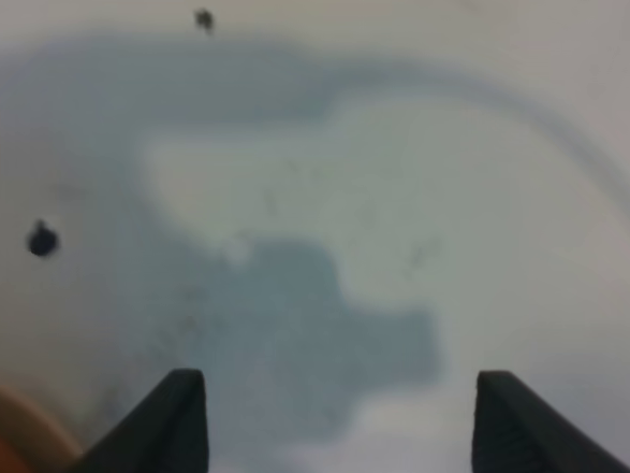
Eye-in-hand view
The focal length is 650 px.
* **distance the surface at (194,116) to the surface at (286,0):** 2.1 inches.
* **distance the surface at (91,221) to the surface at (27,84):** 2.1 inches.
* **distance the surface at (572,72) to the surface at (75,349):** 7.5 inches.
* **sensor-to-surface at (75,349) distance:** 8.3 inches.
* **camera range to the surface at (91,221):** 8.6 inches.
